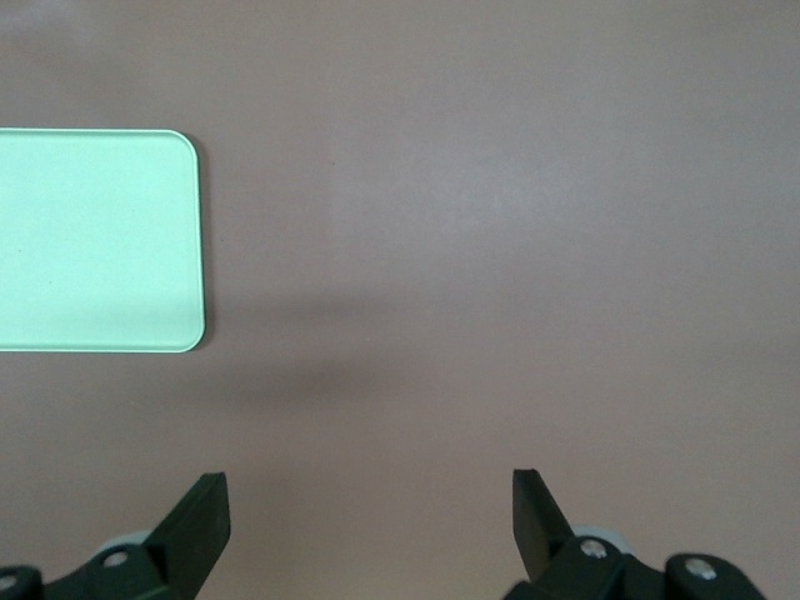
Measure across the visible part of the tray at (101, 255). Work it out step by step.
Actual size ≈ 26.6 cm
Edges: (101, 130), (101, 350)
Size in pixels = 350 - 130 = 220 px
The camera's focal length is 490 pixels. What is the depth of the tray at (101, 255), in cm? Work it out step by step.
Distance from the camera = focal length · actual size / size in pixels = 490 · 26.6 / 220 = 59.2 cm
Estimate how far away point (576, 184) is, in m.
0.574
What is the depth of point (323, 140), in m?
0.569
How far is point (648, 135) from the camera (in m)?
0.566
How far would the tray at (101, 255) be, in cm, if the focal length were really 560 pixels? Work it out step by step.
Distance from the camera = focal length · actual size / size in pixels = 560 · 26.6 / 220 = 67.7 cm
